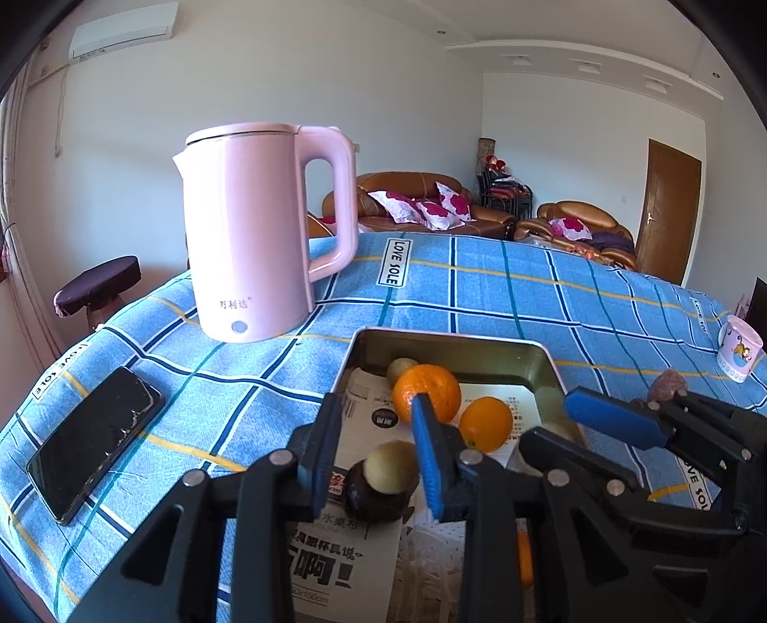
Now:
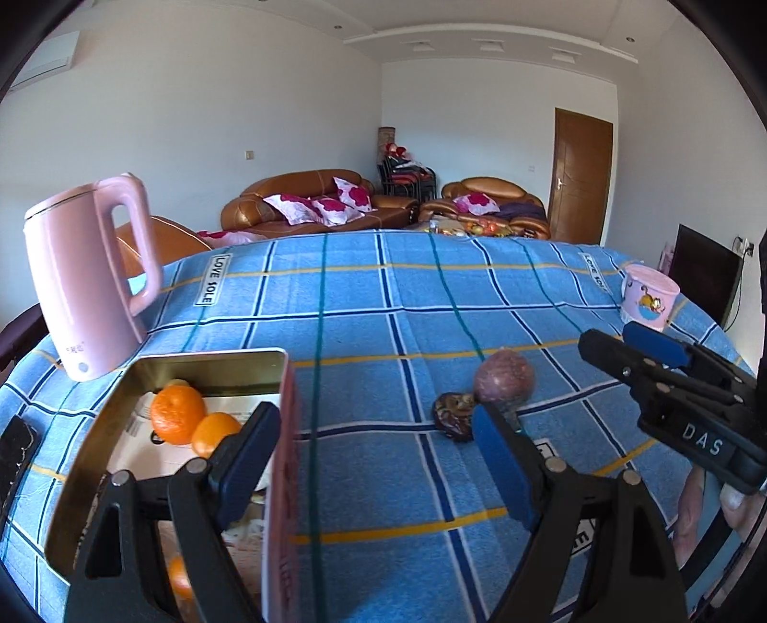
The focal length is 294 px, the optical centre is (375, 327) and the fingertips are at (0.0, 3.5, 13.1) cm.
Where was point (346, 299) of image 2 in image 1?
[533, 306]
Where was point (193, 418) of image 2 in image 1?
[457, 401]
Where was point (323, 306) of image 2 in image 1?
[515, 309]
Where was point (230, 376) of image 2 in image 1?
[458, 362]
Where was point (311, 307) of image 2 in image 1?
[505, 309]
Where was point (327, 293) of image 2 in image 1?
[516, 298]
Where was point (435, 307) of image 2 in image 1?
[601, 327]
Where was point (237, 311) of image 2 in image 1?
[431, 299]
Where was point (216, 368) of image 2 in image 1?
[445, 351]
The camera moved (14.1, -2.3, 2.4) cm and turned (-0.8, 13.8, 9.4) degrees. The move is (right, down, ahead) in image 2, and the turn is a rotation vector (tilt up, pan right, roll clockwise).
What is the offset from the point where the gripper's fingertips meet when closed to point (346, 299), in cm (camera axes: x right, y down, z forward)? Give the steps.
Same point in image 1: (533, 306)
Lens distortion: too large to triangulate
Depth ≈ 34.2 cm
Right of the camera ≈ -3.3 cm
Down from the camera ≈ -3.4 cm
Offset = (right, down, depth) − fingertips = (-3.3, -3.4, 34.2) − (0.0, 3.5, 13.1) = (-3.3, -6.9, 21.1) cm
Between the fingers? no
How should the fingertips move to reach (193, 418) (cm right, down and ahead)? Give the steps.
Same point in image 1: (457, 401)
Lens distortion: too large to triangulate
Depth ≈ 16.7 cm
Right of the camera ≈ -12.5 cm
Down from the camera ≈ 6.2 cm
Offset = (right, down, depth) − fingertips = (-12.5, 6.2, 16.7) − (0.0, 3.5, 13.1) = (-12.5, 2.7, 3.6) cm
Between the fingers? no
